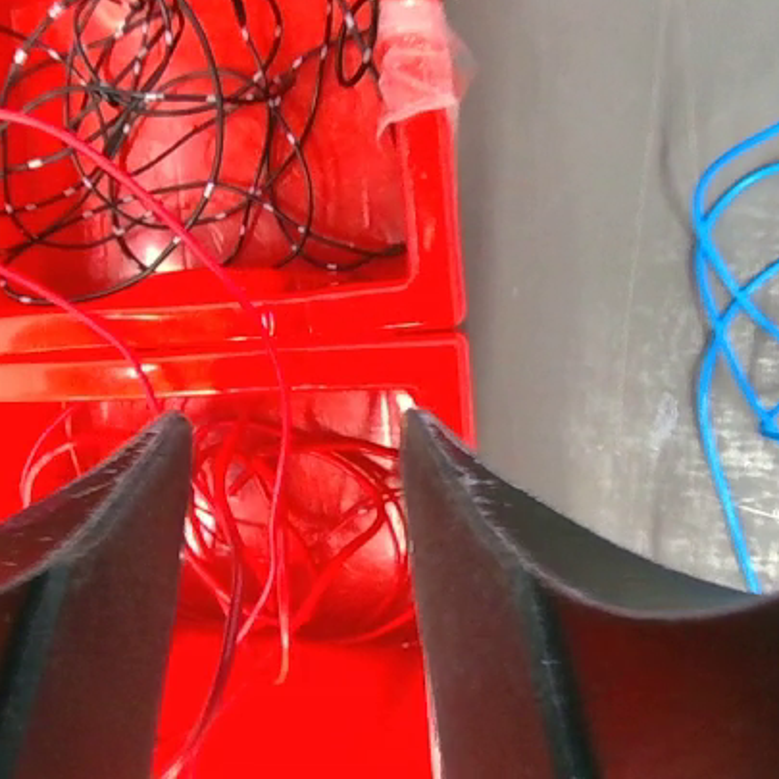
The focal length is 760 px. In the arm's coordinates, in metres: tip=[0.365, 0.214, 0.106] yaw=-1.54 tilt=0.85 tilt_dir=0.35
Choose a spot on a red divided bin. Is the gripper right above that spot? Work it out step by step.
Red divided bin: at (381, 187)
Going straight down, the gripper lands at: (395, 368)
Error right in the image ≈ -0.003 m
Error up in the image ≈ 0.054 m
Image right, in the arm's axes = (cos(yaw), sin(yaw)) = (cos(-1.54), sin(-1.54)) = (0.031, -1.000)
Image up, in the arm's axes = (-sin(yaw), cos(yaw)) = (1.000, 0.031)
Move = error right × image right + error up × image up = -0.003 × (0.031, -1.000) + 0.054 × (1.000, 0.031) = (0.054, 0.005) m
Goal = tip + move = (0.365, 0.214) + (0.054, 0.005) = (0.419, 0.219) m
Distance to move = √(0.054² + 0.005²) = 0.054 m
Lined up (within 0.02 m)? 0.054 ≥ 0.02, so no
